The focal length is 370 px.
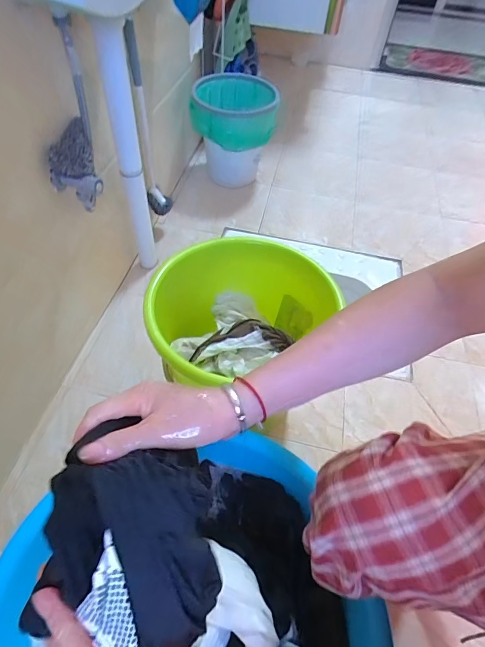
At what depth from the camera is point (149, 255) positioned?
1036 millimetres

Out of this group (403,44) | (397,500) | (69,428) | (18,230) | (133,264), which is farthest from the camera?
(403,44)

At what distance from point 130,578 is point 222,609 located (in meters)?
0.302

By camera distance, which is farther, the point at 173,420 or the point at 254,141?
the point at 254,141

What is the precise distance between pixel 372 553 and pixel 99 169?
0.841 meters

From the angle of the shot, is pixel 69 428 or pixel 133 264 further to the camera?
pixel 133 264

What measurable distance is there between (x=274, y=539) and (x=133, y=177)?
755 millimetres

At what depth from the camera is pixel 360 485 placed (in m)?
0.286

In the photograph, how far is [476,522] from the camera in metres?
0.273

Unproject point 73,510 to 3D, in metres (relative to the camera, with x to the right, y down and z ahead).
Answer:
(-0.112, 0.124, 0.243)

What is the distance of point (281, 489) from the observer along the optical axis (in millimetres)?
589

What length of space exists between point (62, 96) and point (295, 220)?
73.8 centimetres

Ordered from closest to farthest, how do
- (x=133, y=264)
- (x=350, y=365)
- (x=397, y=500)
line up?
(x=397, y=500) → (x=350, y=365) → (x=133, y=264)

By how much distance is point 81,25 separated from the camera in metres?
0.555

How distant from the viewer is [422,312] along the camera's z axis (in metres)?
0.308

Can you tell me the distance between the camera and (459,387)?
846 mm

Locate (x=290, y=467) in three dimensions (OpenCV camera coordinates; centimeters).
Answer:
(7.6, 22.6, 57.2)

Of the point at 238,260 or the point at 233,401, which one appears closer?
the point at 233,401

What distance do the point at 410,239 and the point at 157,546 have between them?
1.190 metres

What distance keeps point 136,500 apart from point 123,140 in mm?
719

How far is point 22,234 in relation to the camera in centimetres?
67.8

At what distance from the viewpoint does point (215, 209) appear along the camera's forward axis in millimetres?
1186

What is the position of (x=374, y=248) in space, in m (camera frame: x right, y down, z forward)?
(0.421, -0.239, 1.162)
